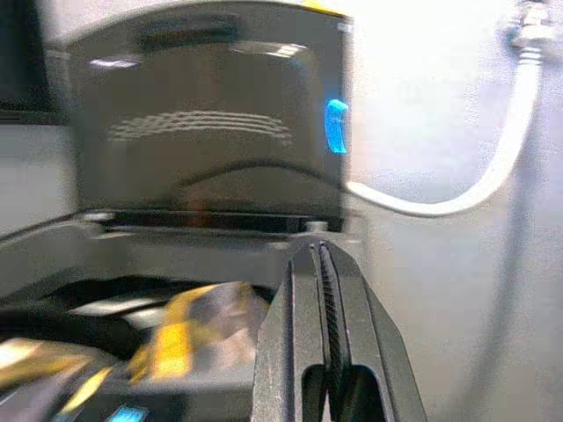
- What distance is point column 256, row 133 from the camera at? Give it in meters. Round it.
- 0.47 meters from the camera.
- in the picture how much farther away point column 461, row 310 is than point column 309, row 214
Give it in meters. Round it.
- 0.13 meters behind.
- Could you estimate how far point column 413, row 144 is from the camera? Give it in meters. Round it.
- 0.58 meters, roughly.
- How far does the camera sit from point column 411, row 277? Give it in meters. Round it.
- Point column 411, row 277 sits about 0.61 meters away.
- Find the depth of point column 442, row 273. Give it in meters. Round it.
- About 0.60 meters.
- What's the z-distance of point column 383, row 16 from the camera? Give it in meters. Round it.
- Depth: 0.58 meters.
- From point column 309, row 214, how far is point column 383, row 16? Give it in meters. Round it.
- Approximately 0.36 meters.
